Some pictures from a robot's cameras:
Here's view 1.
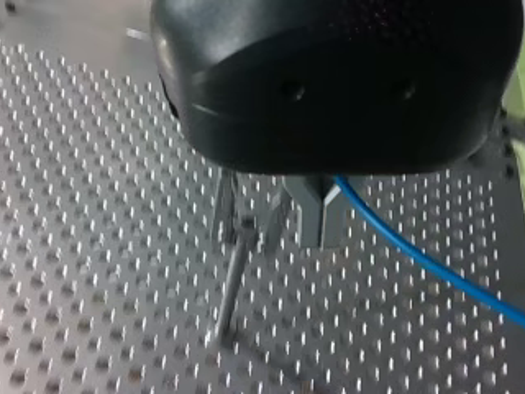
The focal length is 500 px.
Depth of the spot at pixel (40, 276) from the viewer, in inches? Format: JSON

{"estimate_in": 12.8}

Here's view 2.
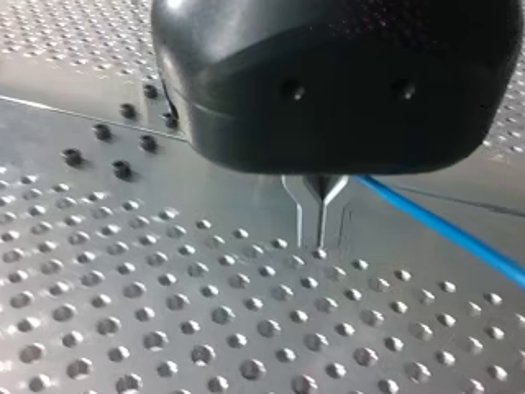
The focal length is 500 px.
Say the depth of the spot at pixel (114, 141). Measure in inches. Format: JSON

{"estimate_in": 12.1}

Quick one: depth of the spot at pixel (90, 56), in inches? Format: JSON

{"estimate_in": 15.8}

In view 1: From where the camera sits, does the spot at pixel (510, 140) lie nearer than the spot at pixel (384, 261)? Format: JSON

{"estimate": false}

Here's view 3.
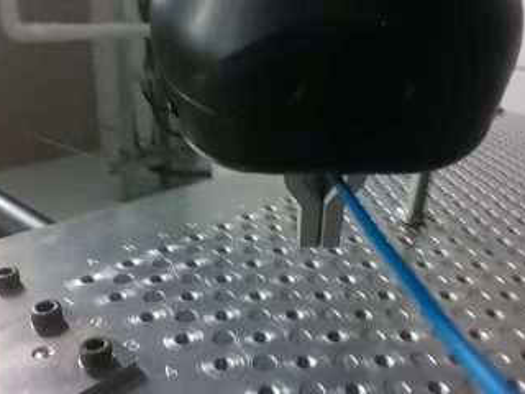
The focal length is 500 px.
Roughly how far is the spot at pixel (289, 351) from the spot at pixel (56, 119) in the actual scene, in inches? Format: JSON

{"estimate_in": 98.7}

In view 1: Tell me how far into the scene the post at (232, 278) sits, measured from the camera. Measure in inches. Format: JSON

{"estimate_in": 10.3}

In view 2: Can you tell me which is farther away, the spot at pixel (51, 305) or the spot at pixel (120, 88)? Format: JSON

{"estimate": "spot at pixel (120, 88)"}

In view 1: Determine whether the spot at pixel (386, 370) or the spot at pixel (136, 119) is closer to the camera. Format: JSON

{"estimate": "spot at pixel (386, 370)"}

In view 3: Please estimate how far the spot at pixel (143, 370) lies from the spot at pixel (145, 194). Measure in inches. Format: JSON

{"estimate_in": 80.0}

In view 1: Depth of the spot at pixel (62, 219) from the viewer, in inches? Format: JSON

{"estimate_in": 14.0}

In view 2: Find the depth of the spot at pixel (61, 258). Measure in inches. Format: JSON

{"estimate_in": 9.0}

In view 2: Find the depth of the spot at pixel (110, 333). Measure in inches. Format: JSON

{"estimate_in": 7.8}

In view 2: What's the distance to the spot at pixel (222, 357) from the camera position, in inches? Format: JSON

{"estimate_in": 7.5}

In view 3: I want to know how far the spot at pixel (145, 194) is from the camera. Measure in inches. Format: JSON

{"estimate_in": 84.4}

